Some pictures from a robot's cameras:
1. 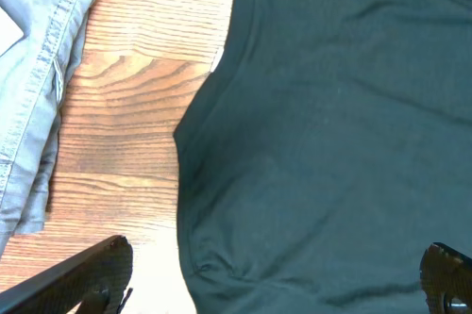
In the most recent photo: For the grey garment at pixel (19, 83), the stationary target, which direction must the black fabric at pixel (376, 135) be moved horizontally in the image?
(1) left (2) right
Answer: 1
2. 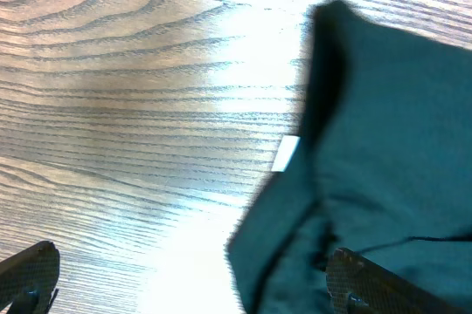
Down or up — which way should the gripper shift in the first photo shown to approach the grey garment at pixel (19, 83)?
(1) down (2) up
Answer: 2
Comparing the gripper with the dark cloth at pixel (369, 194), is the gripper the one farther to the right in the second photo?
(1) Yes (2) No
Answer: 2
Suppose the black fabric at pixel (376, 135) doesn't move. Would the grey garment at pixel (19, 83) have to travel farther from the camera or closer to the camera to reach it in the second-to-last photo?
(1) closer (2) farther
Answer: 2
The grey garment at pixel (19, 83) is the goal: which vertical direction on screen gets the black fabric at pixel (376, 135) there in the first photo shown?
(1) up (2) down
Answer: 1
